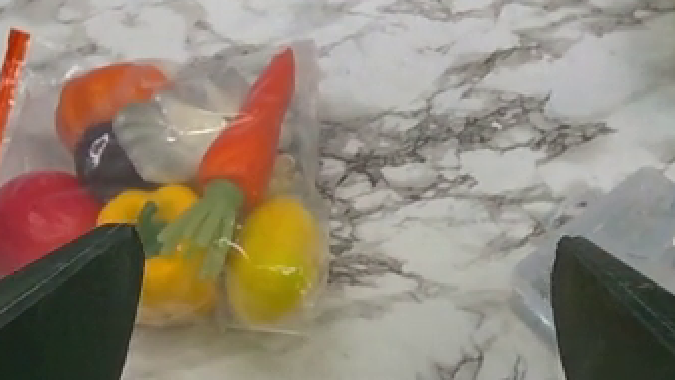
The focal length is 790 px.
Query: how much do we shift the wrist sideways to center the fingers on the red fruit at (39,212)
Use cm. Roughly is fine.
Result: left by 19
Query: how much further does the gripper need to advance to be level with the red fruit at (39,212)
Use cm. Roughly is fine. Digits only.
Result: 19
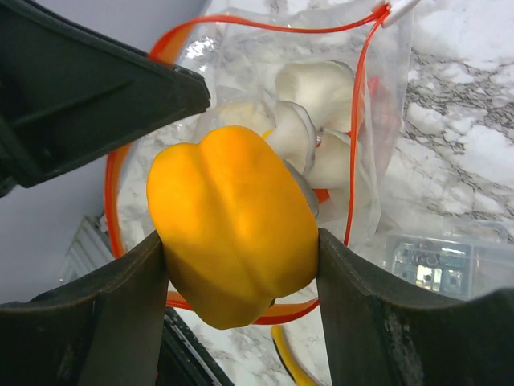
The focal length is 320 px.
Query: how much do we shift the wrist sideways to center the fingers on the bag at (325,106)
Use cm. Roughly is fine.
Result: right by 6
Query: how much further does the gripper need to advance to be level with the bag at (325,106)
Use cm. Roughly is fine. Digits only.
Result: 14
